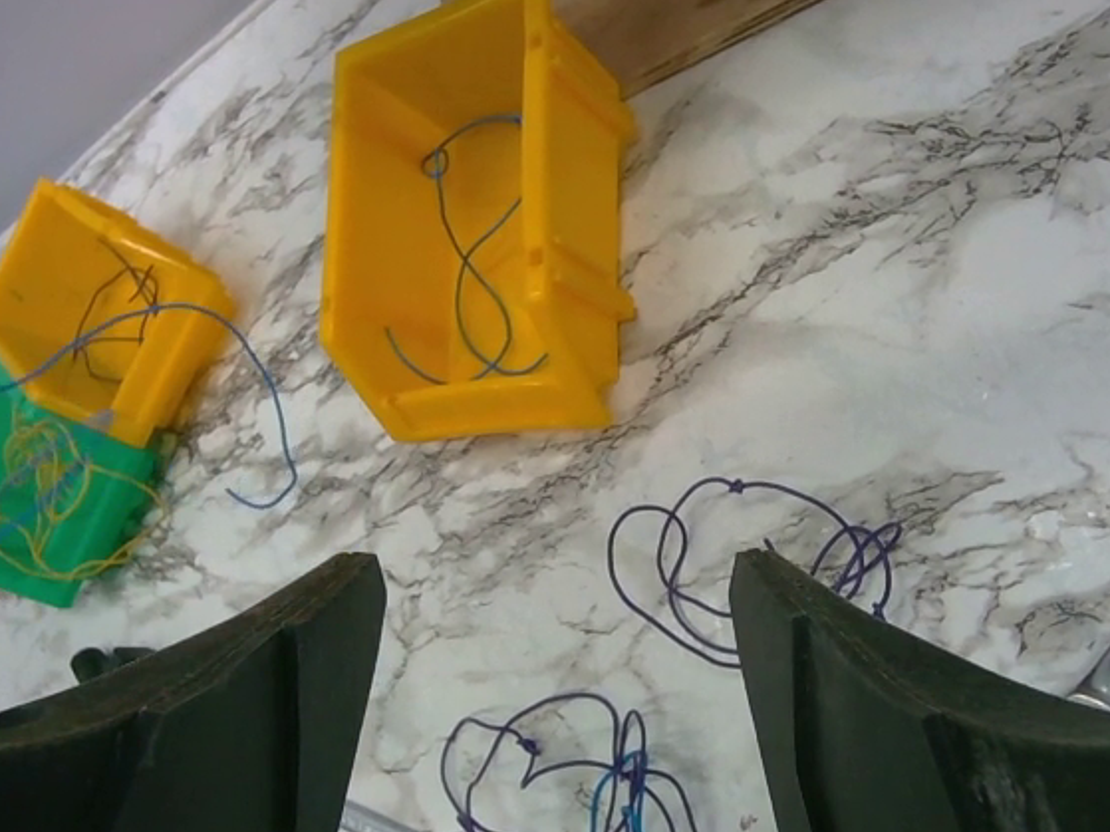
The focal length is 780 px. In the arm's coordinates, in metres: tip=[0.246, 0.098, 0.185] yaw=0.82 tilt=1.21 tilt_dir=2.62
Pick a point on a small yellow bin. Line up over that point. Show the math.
Small yellow bin: at (491, 56)
Going straight down, the gripper lands at: (811, 626)
Gap right in the image: about -0.101 m
Gap up in the image: about 0.250 m
Image right, in the arm's axes = (cos(yaw), sin(yaw)) = (cos(0.82), sin(0.82)) = (0.682, 0.731)
Image up, in the arm's axes = (-sin(yaw), cos(yaw)) = (-0.731, 0.682)
Move = gap right * image right + gap up * image up = -0.101 * (0.682, 0.731) + 0.250 * (-0.731, 0.682) = (-0.252, 0.097) m
New position = tip + move = (0.246, 0.098) + (-0.252, 0.097) = (-0.006, 0.195) m
Length of the move = sqrt((-0.252)^2 + 0.097^2) = 0.270 m
Lined up to begin with (within 0.02 m)? 0.270 >= 0.02, so no
